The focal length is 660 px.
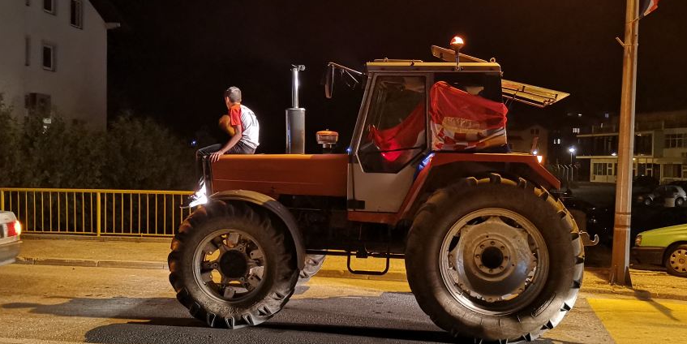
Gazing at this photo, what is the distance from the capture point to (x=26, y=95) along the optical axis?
2939 centimetres

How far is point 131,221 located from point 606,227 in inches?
486

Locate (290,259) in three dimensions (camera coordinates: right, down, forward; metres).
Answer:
(-0.53, 0.87, 6.62)

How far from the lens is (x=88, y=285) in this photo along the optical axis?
30.5 ft

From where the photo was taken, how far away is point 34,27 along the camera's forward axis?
97.0 feet

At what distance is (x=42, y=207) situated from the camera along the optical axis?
14243 mm

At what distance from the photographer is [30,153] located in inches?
702

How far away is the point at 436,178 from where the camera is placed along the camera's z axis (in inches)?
255

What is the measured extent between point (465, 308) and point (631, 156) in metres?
4.61

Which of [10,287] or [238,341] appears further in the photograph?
[10,287]

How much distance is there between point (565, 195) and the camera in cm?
839

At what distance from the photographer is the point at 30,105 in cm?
2908

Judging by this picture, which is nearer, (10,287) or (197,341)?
(197,341)

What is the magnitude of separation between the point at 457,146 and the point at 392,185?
78cm

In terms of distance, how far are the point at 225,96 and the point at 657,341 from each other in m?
5.22

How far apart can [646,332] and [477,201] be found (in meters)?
2.60

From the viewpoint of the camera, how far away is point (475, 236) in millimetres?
6343

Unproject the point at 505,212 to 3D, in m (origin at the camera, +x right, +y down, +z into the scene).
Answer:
(1.53, 0.38, 6.17)

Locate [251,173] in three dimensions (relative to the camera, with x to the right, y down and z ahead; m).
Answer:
(-0.99, 0.01, 7.16)

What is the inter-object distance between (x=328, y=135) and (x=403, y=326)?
2188 mm

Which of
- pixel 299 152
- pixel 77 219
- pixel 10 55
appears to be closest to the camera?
pixel 299 152

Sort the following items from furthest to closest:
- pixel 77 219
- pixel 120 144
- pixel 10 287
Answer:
pixel 120 144
pixel 77 219
pixel 10 287

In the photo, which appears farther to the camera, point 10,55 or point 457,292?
point 10,55
